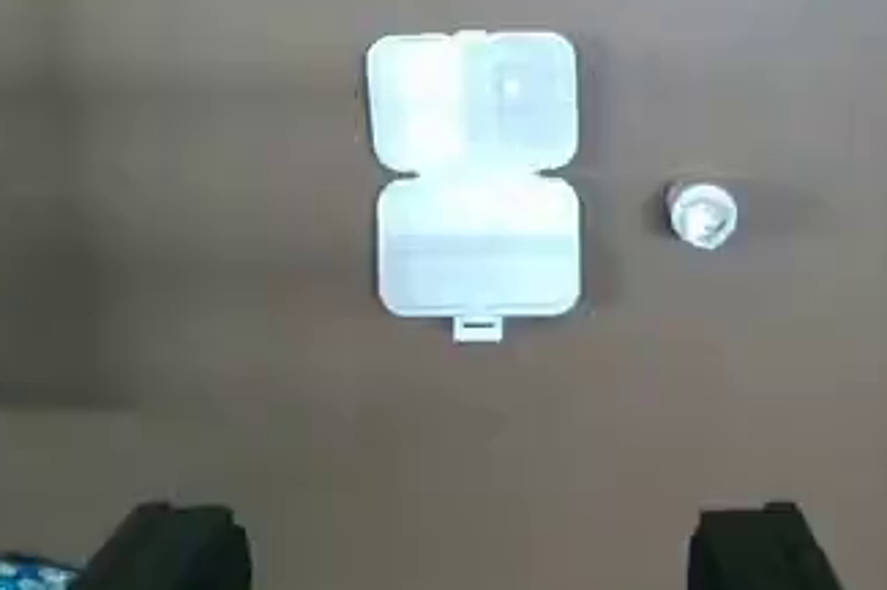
- width across the bottle: 3.8 centimeters
- the open pill box depth estimate: 57.7 centimeters
